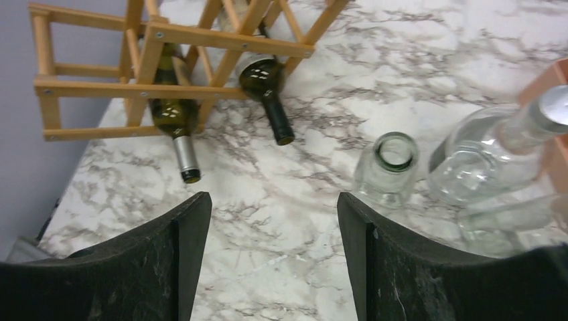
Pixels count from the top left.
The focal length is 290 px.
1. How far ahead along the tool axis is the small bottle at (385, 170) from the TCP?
In the pointing direction, the distance still to close between the jaws and the small bottle at (385, 170) is 0.043m.
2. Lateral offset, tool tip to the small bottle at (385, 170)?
The side-to-side move that centers the gripper on the small bottle at (385, 170) is 0.074m to the right.
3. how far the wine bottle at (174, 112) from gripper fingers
The straight-line distance between the gripper tips and the wine bottle at (174, 112) is 0.349m.
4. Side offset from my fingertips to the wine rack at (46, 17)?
The horizontal offset in the image from the tool tip to the wine rack at (46, 17) is 0.299m to the left.
